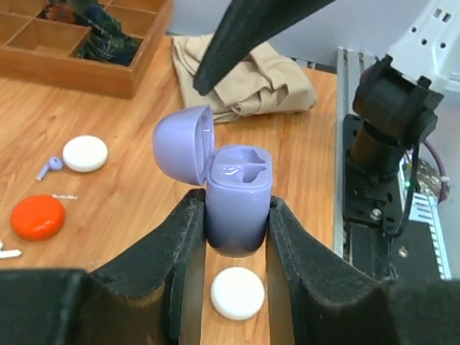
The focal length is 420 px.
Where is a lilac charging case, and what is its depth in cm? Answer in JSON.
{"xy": [236, 172], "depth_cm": 12.9}
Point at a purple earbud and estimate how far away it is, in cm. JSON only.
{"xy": [55, 164], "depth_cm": 47.2}
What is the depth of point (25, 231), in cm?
39.5
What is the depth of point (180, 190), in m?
0.481
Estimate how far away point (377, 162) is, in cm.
51.0
